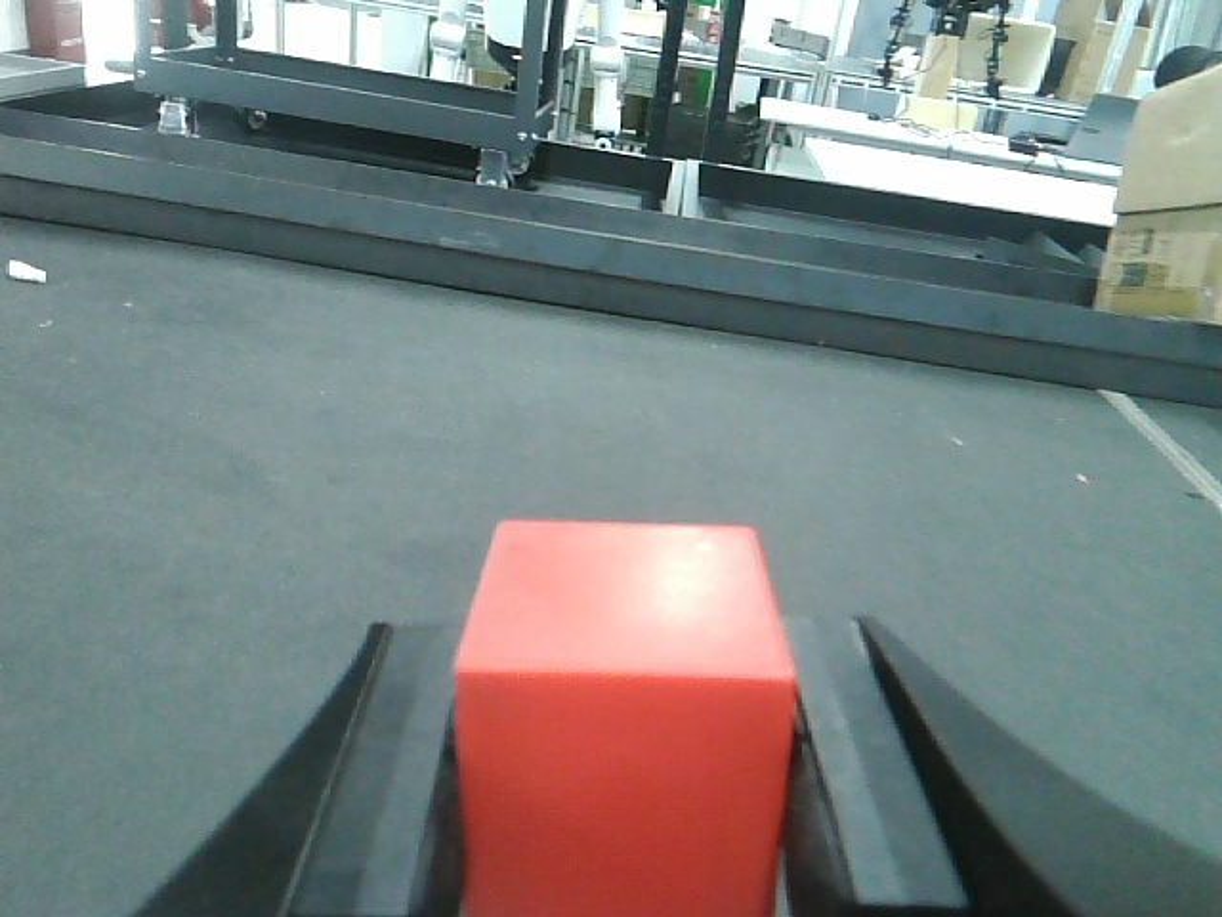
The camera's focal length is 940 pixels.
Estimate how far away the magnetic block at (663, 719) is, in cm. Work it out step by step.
Real span: about 3.3 cm
Opposite edges: (455, 719), (795, 719)
Span in the image = 795 - 455 = 340 px
Distance from the camera = focal length * real span / span in the image = 940 * 3.3 / 340 = 9.1 cm
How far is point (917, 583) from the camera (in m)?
0.597
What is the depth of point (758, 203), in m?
1.858
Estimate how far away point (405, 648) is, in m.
0.102
